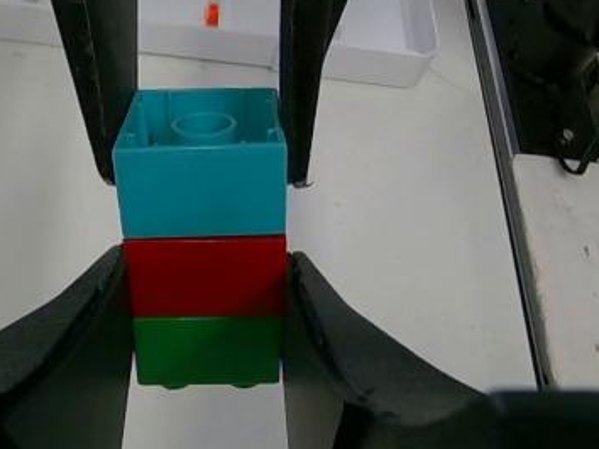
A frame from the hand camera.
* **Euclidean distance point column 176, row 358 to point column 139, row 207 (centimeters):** 3.8
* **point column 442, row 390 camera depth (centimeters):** 7.9
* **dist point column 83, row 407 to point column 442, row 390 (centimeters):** 4.9
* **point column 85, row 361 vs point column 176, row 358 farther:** point column 176, row 358
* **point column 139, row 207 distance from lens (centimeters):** 12.1
